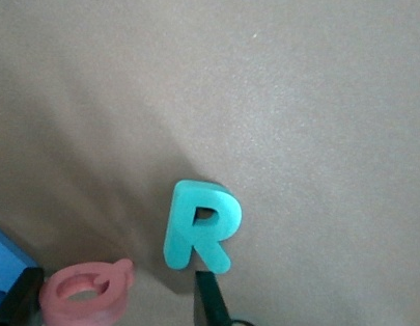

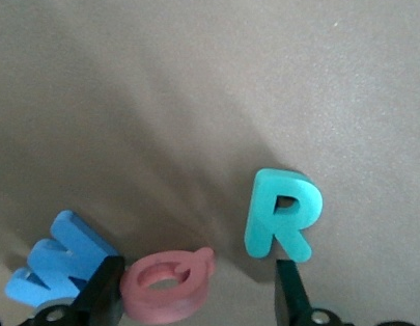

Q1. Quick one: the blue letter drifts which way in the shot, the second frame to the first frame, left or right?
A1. Left.

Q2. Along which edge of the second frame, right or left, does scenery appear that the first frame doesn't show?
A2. Left.

